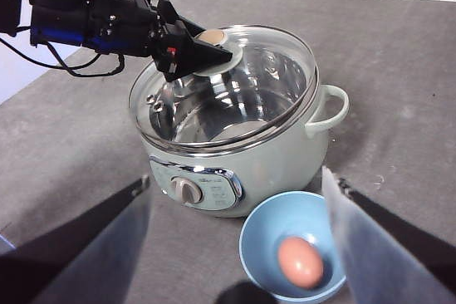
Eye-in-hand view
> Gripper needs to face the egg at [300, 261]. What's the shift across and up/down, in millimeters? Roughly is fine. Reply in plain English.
Translate 62 millimeters to the right and 210 millimeters down.
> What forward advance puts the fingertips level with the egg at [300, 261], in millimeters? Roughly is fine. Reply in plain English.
191 millimeters more.
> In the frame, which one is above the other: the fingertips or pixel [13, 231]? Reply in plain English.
The fingertips appear above pixel [13, 231] in the frame.
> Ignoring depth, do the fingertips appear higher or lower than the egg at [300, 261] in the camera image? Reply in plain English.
The fingertips are higher in the camera image.
